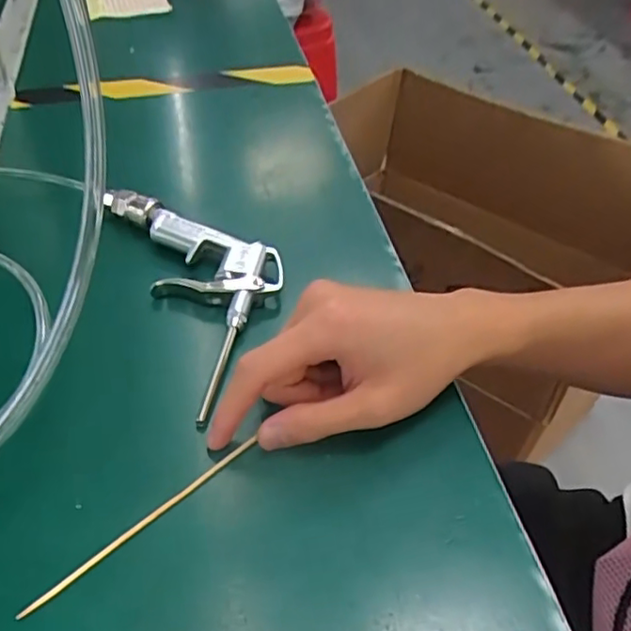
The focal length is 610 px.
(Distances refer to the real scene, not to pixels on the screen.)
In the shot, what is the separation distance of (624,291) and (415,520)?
0.228 metres

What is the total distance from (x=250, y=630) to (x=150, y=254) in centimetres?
28.1

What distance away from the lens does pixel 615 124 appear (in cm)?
239.3

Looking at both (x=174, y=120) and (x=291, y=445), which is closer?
(x=291, y=445)

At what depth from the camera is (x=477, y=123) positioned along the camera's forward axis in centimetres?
124.6

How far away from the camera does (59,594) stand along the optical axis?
0.245 m

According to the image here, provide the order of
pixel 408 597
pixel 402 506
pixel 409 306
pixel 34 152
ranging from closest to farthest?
1. pixel 408 597
2. pixel 402 506
3. pixel 409 306
4. pixel 34 152

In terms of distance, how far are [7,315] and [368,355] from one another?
0.301m

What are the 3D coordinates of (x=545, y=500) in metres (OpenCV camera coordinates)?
(0.197, 0.163, 0.535)

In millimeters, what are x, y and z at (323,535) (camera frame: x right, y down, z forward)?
(4, 107, 283)

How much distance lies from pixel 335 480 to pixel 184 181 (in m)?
0.655

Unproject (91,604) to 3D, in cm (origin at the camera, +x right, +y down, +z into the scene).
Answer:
(-9.9, 12.8, 24.3)

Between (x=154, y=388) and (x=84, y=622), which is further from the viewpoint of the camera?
(x=154, y=388)

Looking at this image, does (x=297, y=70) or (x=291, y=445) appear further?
(x=297, y=70)

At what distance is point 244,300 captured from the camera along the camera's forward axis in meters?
0.387

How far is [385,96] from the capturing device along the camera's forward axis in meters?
1.269

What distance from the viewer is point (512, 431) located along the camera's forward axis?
0.933 meters

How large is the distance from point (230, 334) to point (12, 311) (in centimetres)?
19.8

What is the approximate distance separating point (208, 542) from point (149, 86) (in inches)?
20.84

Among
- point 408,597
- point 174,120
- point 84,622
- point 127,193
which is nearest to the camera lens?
point 84,622

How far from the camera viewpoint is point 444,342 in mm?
323

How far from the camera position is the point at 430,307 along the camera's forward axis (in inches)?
13.41

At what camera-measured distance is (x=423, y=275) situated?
3.244 ft
